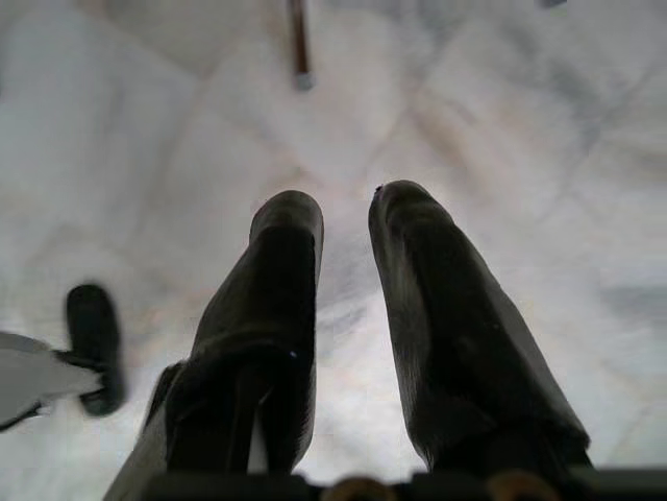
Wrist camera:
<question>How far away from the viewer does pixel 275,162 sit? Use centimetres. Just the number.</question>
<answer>63.8</answer>
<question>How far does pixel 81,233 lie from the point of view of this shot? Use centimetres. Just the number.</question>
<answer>62.3</answer>
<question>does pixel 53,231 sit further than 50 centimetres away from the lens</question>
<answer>Yes.</answer>
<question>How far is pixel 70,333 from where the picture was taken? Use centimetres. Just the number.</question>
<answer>60.1</answer>
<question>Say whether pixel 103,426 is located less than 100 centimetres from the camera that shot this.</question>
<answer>Yes.</answer>
